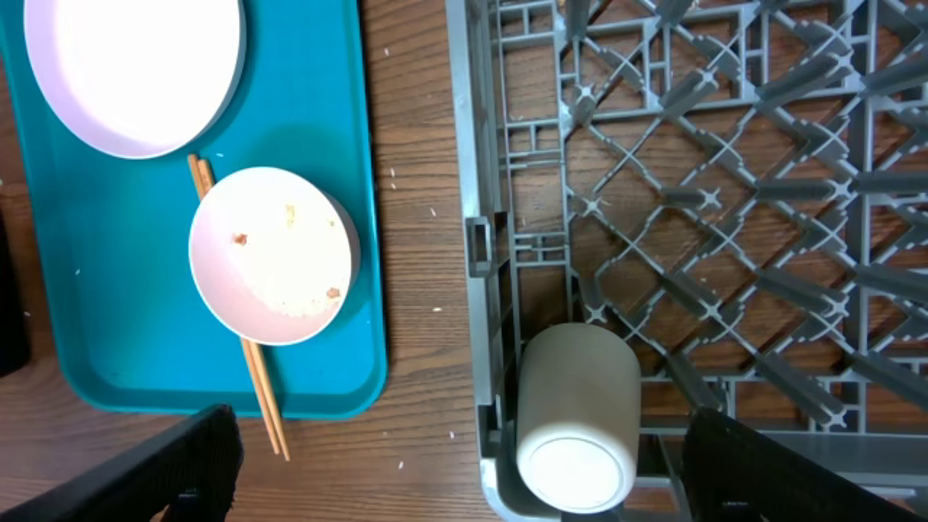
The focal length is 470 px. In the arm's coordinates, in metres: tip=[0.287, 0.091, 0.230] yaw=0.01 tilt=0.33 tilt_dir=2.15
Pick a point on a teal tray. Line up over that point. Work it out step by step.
Teal tray: pixel (150, 354)
Spot straight below the gripper: (524, 263)
Gap right in the image ≈ -0.319 m
Gap up in the image ≈ -0.094 m
Image right, in the arm's axes = (cos(yaw), sin(yaw)) = (cos(0.01), sin(0.01)) = (1.000, 0.010)
Image up, in the arm's axes = (-sin(yaw), cos(yaw)) = (-0.010, 1.000)
Move = gap right × image right + gap up × image up = -0.319 × (1.000, 0.010) + (-0.094) × (-0.010, 1.000) = (-0.318, -0.097) m
Target = tip + move = (0.287, 0.091) + (-0.318, -0.097) = (-0.031, -0.006) m
Distance to move = √((-0.318)² + (-0.097)²) = 0.332 m
Lined up already (within 0.02 m)? 0.332 ≥ 0.02, so no
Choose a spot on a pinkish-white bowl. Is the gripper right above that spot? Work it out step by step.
Pinkish-white bowl: pixel (234, 205)
Spot straight below the gripper: (524, 263)
Gap right in the image ≈ -0.202 m
Gap up in the image ≈ 0.037 m
Image right, in the arm's axes = (cos(yaw), sin(yaw)) = (cos(0.01), sin(0.01)) = (1.000, 0.010)
Image up, in the arm's axes = (-sin(yaw), cos(yaw)) = (-0.010, 1.000)
Move = gap right × image right + gap up × image up = -0.202 × (1.000, 0.010) + 0.037 × (-0.010, 1.000) = (-0.202, 0.035) m
Target = tip + move = (0.287, 0.091) + (-0.202, 0.035) = (0.085, 0.126) m
Distance to move = √((-0.202)² + 0.035²) = 0.205 m
Lined up (within 0.02 m)? 0.205 ≥ 0.02, so no
